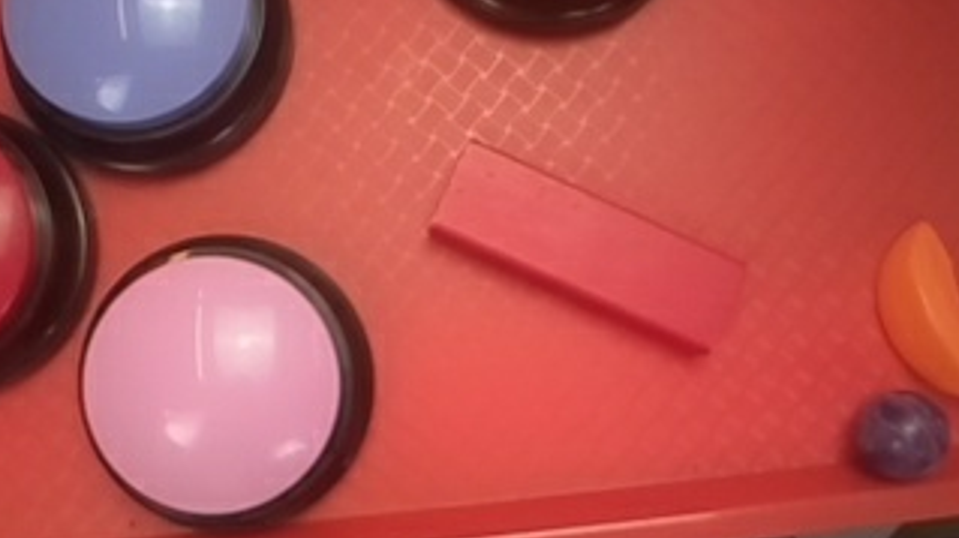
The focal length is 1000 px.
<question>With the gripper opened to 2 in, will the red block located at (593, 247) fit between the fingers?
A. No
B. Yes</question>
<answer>B</answer>
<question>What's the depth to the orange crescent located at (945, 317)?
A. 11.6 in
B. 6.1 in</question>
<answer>A</answer>
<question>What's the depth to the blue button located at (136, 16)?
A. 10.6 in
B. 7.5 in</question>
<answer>A</answer>
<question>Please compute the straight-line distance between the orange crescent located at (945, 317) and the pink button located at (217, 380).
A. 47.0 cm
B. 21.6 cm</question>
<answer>B</answer>
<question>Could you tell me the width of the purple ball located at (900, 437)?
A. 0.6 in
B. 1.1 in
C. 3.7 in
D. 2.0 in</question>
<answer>B</answer>
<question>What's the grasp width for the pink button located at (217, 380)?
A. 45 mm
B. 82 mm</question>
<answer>B</answer>
